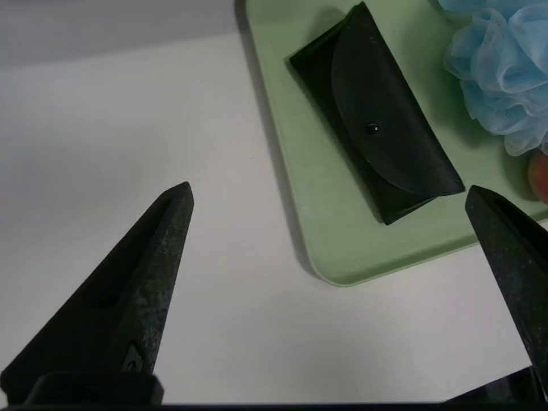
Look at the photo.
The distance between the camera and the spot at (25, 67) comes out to 11.1 in.
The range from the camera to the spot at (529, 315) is 3.4 in.
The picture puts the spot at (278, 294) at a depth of 12.2 in.
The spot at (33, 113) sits 11.1 in from the camera.
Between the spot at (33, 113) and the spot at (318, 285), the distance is 10.1 in.
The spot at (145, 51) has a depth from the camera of 11.6 in.
